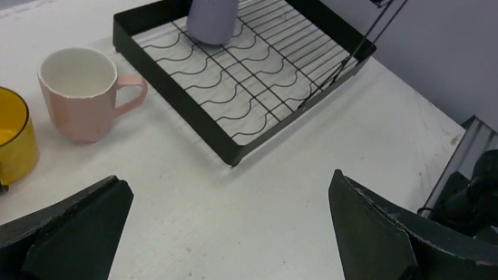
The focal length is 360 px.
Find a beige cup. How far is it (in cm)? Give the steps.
Location: (81, 82)
Edges: (56, 52), (113, 120)
Size in pixels = sqrt((113 - 56)**2 + (120 - 52)**2) = 89 px
Real size ~ 10.3 cm
Depth = focal length * real size / size in pixels = 360 * 10.3 / 89 = 41.7 cm
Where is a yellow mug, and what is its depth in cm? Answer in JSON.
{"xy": [0, 109], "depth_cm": 40.8}
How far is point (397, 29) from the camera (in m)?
0.77
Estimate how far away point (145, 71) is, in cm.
52.3
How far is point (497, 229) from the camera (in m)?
0.61
